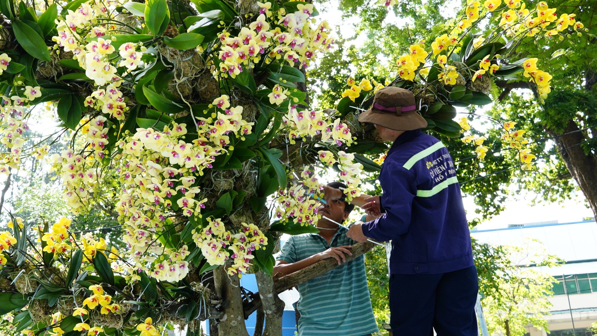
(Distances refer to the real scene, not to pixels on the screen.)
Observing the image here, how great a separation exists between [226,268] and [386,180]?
687 millimetres

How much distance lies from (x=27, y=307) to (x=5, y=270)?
0.18 meters

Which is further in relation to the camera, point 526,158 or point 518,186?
point 518,186

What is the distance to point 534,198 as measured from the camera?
1280 centimetres

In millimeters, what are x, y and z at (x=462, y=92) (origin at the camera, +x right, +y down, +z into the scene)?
(646, -300, 2472)

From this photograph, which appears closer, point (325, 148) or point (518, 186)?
point (325, 148)

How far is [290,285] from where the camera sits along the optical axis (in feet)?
9.03

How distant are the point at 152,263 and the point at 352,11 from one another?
8329mm

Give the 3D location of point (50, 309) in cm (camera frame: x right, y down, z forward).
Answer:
(-91, 52, 215)

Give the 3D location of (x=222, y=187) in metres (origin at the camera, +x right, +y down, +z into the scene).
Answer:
(-0.26, 0.07, 2.01)

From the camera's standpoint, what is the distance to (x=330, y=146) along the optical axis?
229cm

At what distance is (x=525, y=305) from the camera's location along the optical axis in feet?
65.9

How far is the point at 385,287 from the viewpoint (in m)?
9.80

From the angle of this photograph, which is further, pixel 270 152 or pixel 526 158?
pixel 526 158

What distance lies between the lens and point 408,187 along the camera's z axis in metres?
2.33

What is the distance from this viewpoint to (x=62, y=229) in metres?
2.14

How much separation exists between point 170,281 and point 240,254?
40cm

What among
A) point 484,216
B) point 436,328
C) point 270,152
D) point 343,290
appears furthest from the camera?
point 484,216

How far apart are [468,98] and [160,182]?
1.35 m

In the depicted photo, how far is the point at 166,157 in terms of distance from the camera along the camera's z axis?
1827mm

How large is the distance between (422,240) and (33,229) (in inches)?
60.9

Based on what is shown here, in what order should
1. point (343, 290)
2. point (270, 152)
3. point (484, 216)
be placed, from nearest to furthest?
point (270, 152) < point (343, 290) < point (484, 216)

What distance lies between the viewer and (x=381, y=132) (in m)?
2.48
